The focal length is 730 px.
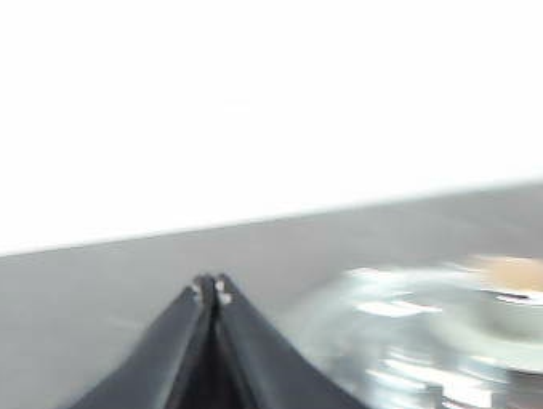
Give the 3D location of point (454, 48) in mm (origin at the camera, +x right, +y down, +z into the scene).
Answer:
(223, -191, 903)

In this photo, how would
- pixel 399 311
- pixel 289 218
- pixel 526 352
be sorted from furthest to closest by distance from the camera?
pixel 289 218 > pixel 399 311 > pixel 526 352

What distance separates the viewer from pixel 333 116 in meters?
0.89

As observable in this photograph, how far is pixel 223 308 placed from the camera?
0.12 m

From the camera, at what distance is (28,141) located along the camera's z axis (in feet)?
2.59

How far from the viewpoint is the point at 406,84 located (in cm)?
90.1

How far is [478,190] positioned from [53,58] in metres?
0.56

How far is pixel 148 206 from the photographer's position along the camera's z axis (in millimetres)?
859

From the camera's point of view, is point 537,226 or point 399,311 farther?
point 537,226

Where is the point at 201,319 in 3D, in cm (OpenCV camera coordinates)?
(-1.1, 1.7, 11.1)

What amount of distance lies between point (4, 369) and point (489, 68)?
2.181 ft

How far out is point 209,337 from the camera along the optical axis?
0.366ft

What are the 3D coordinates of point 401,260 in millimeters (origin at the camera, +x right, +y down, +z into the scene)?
(135, 58, 784)

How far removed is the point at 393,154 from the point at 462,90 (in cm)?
11.7

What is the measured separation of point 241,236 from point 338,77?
0.22 metres

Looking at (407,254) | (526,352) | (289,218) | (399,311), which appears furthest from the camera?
(289,218)

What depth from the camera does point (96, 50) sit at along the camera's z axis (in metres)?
0.77

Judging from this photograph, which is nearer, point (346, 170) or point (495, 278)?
point (495, 278)

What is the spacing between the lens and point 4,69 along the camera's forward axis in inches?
29.60

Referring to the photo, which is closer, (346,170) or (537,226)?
(537,226)

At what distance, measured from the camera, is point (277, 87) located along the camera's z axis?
853mm

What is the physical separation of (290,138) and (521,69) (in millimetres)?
311

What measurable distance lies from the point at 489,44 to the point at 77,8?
0.50m
